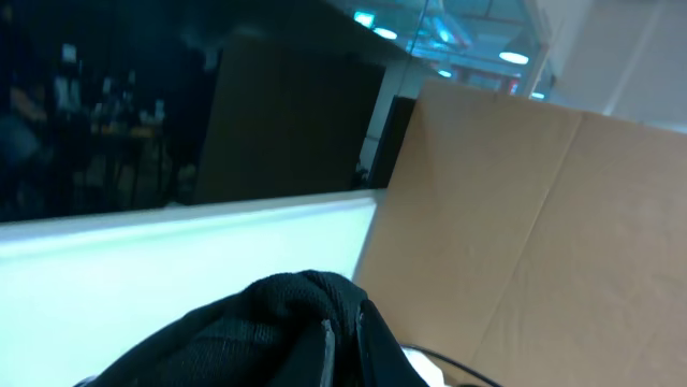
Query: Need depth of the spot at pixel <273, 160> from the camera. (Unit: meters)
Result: 0.770 m
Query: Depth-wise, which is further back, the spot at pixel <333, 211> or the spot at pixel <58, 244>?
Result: the spot at pixel <333, 211>
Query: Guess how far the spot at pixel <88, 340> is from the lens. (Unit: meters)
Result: 0.524 m
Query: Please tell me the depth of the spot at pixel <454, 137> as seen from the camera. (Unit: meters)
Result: 0.935 m
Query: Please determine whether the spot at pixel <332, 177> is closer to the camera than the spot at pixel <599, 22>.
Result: yes
